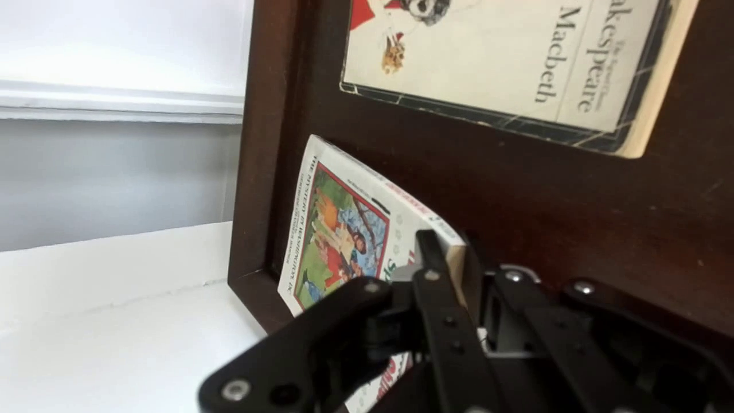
**Question:** From the camera's point of view, is the spot at (x=56, y=90) more than 480 mm away? Write 1 for yes and 0 for no.
**Answer:** 1

**Question:** From the camera's point of view, is the spot at (x=526, y=234) more than 91 mm away? Write 1 for yes and 0 for no.
**Answer:** 1

**Question:** From the camera's point of view, is the spot at (x=74, y=136) more than 600 mm away? Write 1 for yes and 0 for no.
**Answer:** 1

**Question:** From the camera's point of view, is the spot at (x=69, y=299) more than 180 mm away? Write 1 for yes and 0 for no.
**Answer:** 1

**Question:** From the camera's point of view, is the spot at (x=343, y=89) more than 500 mm away? Write 1 for yes and 0 for no.
**Answer:** 0

